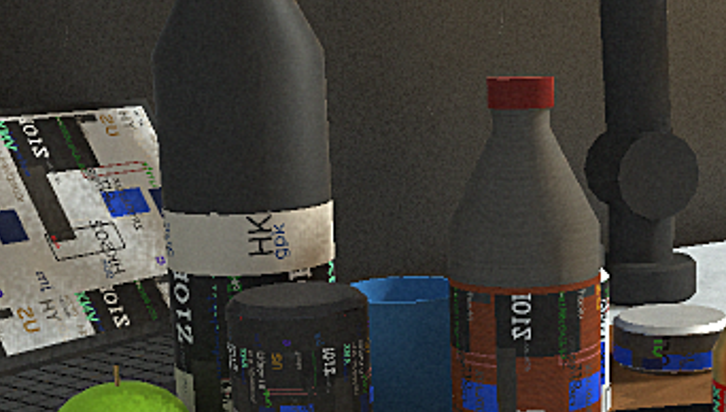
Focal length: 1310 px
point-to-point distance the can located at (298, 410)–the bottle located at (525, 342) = 10.8 centimetres
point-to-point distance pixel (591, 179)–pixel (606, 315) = 39.9 centimetres
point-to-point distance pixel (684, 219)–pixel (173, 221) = 94.3 centimetres
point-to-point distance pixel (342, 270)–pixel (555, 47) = 33.4 centimetres
